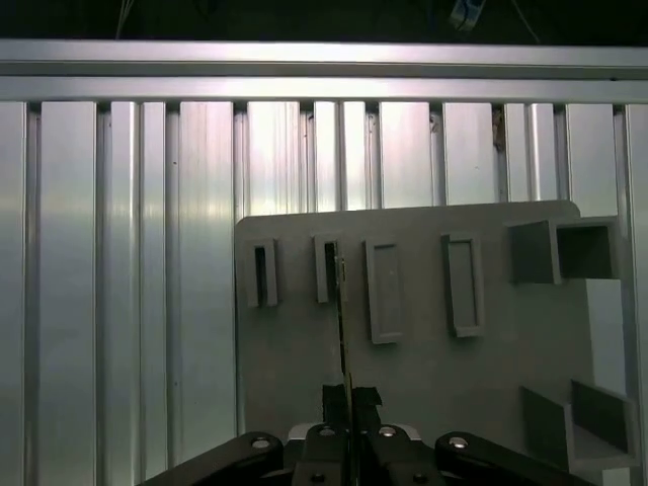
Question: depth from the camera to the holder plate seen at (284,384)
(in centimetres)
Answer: Approx. 23 cm

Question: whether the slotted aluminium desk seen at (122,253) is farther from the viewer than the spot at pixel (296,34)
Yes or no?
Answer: No

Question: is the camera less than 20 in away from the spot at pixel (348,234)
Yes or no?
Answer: Yes

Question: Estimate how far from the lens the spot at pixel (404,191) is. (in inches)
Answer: Approx. 10 in

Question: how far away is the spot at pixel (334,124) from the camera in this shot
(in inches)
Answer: Approx. 10 in

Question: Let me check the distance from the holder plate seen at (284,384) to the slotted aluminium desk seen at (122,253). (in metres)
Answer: Approx. 0.12 m

